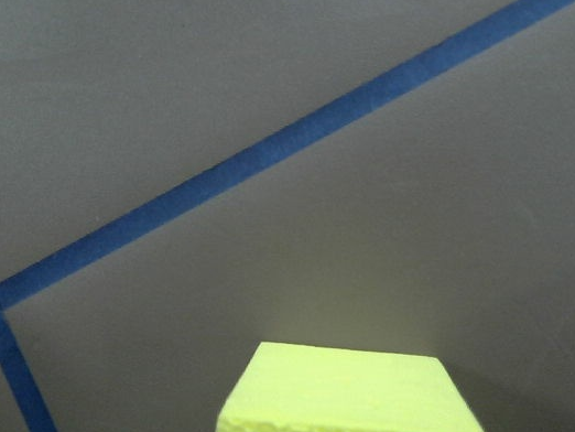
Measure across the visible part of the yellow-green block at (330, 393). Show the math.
Real span ≈ 6.1 cm
Endpoints: (231, 393), (458, 393)
Span in pixels = 458 − 231 = 227 px
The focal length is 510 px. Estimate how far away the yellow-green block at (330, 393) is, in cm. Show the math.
Depth = focal length × real span ÷ span in pixels = 510 × 6.1 ÷ 227 = 13.7 cm
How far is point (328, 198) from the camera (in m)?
0.177
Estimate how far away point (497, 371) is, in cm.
16.8
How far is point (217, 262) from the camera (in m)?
0.181
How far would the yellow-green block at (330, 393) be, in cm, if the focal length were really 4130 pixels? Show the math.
Depth = focal length × real span ÷ span in pixels = 4130 × 6.1 ÷ 227 = 111.0 cm
